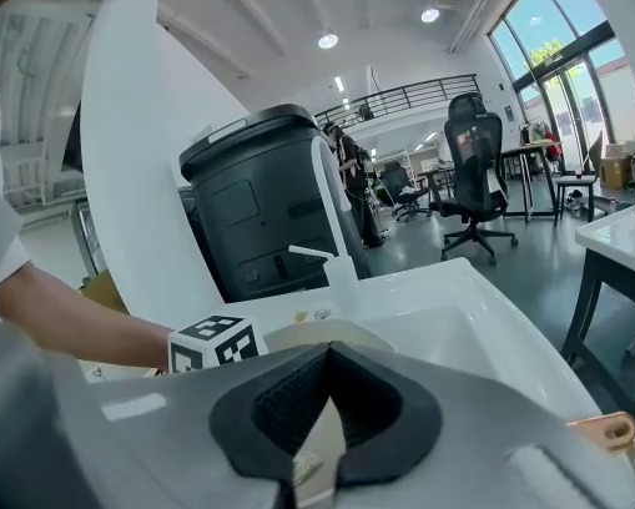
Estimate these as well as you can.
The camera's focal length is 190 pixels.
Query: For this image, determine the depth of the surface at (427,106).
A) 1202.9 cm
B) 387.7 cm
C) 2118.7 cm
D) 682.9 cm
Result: B
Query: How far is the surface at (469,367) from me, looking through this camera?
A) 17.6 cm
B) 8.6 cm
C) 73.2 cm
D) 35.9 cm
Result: A
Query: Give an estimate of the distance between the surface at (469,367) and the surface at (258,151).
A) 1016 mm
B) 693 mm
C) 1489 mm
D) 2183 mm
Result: B
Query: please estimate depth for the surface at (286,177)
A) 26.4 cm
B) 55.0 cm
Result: B
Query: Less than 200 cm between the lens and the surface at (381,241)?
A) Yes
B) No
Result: B
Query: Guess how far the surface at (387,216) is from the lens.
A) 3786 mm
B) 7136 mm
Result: A
